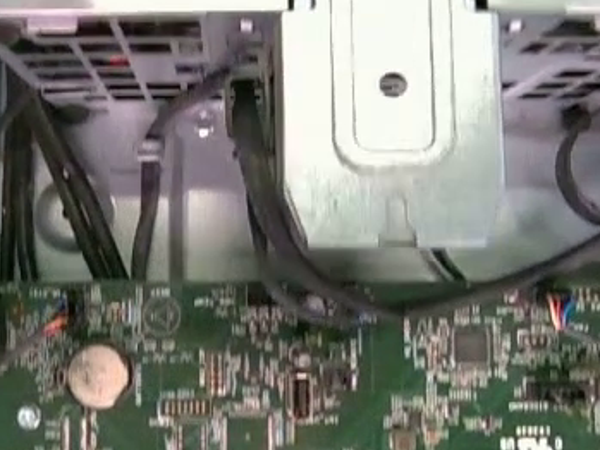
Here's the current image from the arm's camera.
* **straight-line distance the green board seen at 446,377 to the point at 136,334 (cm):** 10.3
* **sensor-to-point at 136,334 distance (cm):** 22.3
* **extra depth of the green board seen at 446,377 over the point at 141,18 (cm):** 7.8
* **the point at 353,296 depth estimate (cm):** 19.3
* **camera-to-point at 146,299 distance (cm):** 22.4
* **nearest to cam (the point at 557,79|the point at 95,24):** point at 95,24
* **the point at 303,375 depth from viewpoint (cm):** 21.4
